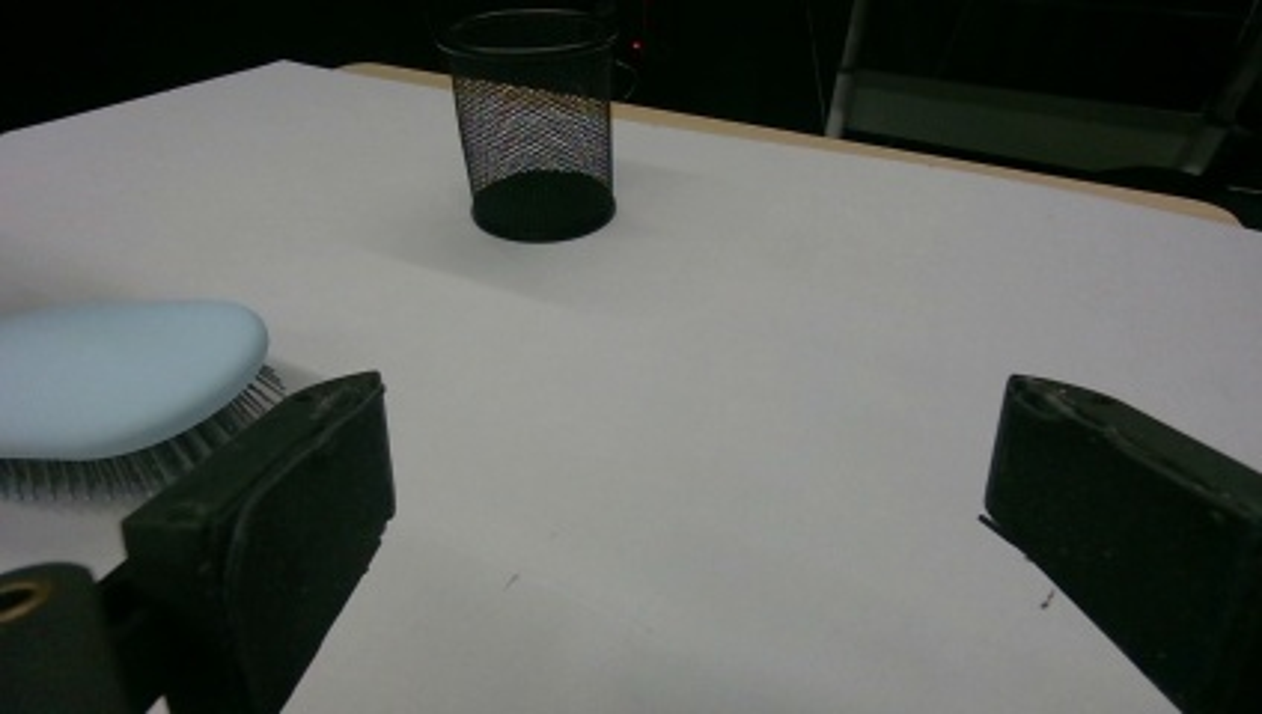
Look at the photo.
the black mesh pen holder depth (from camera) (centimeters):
29.7
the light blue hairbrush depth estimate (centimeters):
18.6
